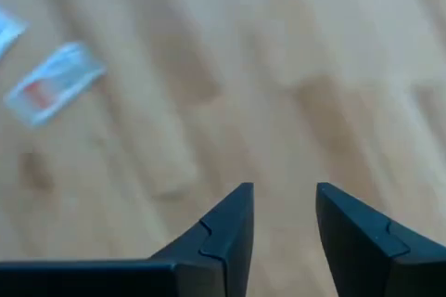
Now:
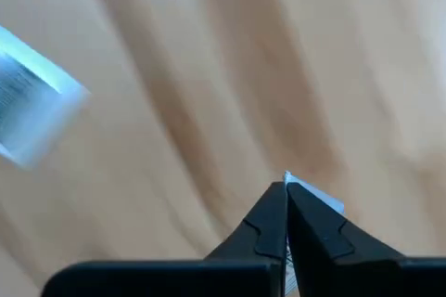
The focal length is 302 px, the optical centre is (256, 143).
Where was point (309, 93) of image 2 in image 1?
[190, 33]
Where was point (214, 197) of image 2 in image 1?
[121, 113]
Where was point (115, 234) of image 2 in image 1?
[49, 140]
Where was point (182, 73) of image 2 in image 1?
[93, 24]
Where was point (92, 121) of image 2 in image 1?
[34, 58]
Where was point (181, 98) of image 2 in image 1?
[93, 41]
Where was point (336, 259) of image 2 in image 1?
on the gripper
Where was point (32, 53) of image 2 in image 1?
out of view
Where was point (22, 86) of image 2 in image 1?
out of view
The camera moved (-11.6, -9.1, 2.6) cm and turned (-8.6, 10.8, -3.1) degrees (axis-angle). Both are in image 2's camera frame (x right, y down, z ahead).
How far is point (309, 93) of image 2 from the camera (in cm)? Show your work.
Match in image 1: (190, 33)
Lens distortion: small
Corrected for the turn = (190, 33) rotated by (8.6, -10.8, 3.1) degrees = (128, -37)
Shift in x = 128 - 309 = -181 px
Pixels from centre = 128 - 256 = -128 px
Depth = (focal length * move right - pixels from centre * move ahead) / shift = (302 * (-11.6) - (-128) * 2.6) / (-181) = (-3503.2 - (-332.8)) / (-181) = -3170.4 / (-181) = 17.5 cm
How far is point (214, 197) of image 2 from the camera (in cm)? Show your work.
Match in image 1: (121, 113)
Lens distortion: small
Corrected for the turn = (121, 113) rotated by (8.6, -10.8, 3.1) degrees = (43, 50)
Shift in x = 43 - 214 = -171 px
Pixels from centre = 43 - 256 = -213 px
Depth = (focal length * move right - pixels from centre * move ahead) / shift = (302 * (-11.6) - (-213) * 2.6) / (-171) = (-3503.2 - (-553.8)) / (-171) = -2949.4 / (-171) = 17.2 cm
